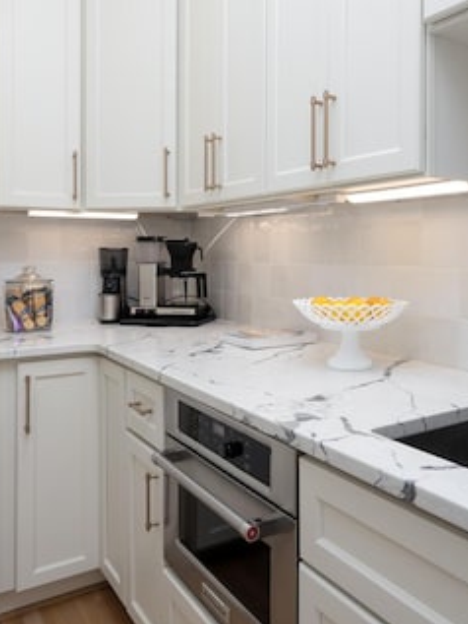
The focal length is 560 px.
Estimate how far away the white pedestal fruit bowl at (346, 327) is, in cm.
149.5
